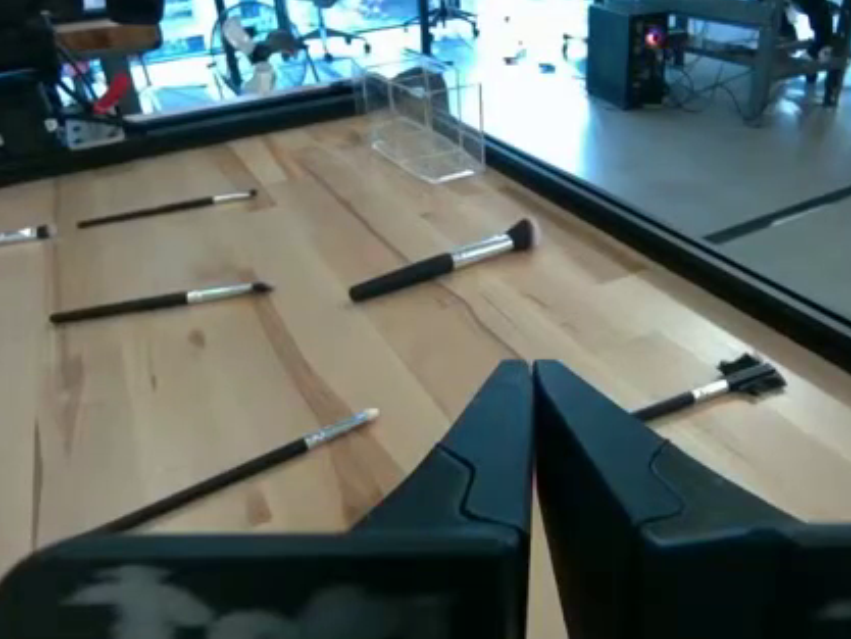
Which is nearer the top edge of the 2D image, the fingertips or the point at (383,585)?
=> the fingertips
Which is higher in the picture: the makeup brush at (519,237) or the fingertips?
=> the makeup brush at (519,237)
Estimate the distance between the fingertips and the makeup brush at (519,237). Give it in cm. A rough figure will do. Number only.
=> 34
